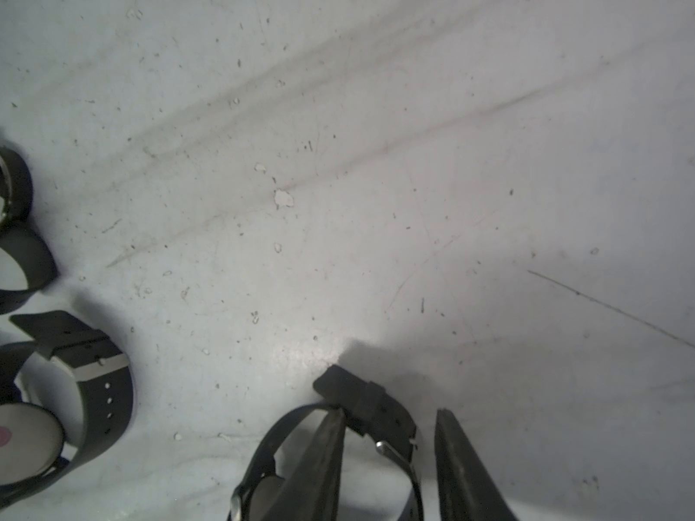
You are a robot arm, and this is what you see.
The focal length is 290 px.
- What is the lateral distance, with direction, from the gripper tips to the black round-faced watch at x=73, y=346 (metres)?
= left by 0.137
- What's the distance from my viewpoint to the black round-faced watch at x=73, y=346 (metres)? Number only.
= 0.126
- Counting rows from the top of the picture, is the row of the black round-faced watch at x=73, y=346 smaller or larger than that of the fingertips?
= smaller
